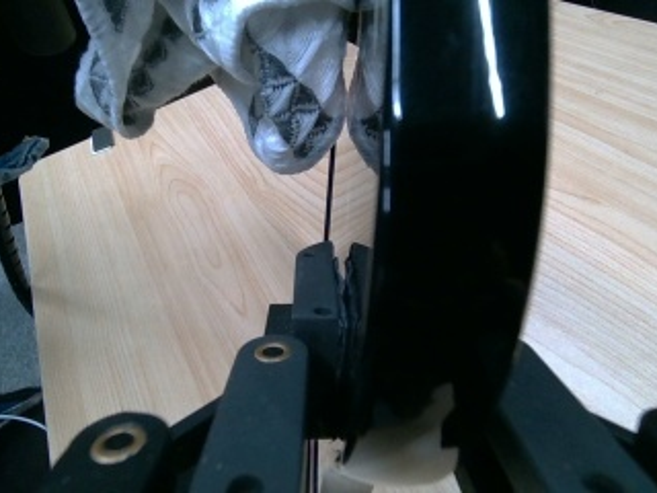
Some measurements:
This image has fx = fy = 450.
Okay, the surface at (594,159) versus the surface at (296,333): which one's closer to the camera? surface at (296,333)
Does the gap between the lens and the surface at (83,378) exceed 15 cm? yes
Which is further into the scene, the surface at (50,418) or the surface at (284,378)? surface at (50,418)
What's the depth to the surface at (64,307)? Measure in cm. No need to be exact. 30
Is the surface at (592,175) less than 13 cm out from the lens? no
